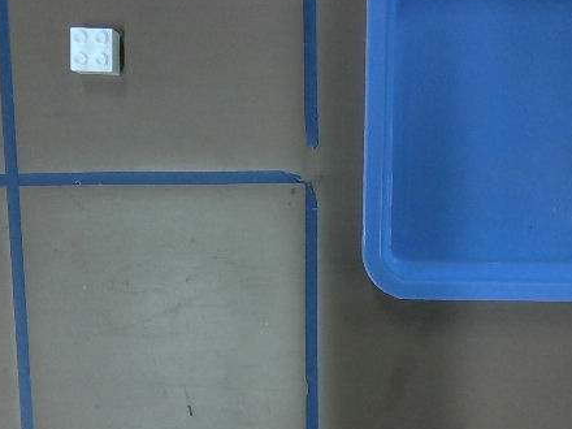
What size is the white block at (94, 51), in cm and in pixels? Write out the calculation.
Actual size ≈ 3.5 cm
Opposite edges: (70, 51), (118, 51)
Apparent size = 118 − 70 = 48 px
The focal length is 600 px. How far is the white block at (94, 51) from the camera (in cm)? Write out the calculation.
Depth = focal length × actual size / apparent size = 600 × 3.5 / 48 = 43.8 cm
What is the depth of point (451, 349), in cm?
49.9
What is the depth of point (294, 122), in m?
0.478
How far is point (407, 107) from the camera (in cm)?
47.4
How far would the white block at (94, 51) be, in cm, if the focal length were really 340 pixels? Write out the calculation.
Depth = focal length × actual size / apparent size = 340 × 3.5 / 48 = 24.8 cm
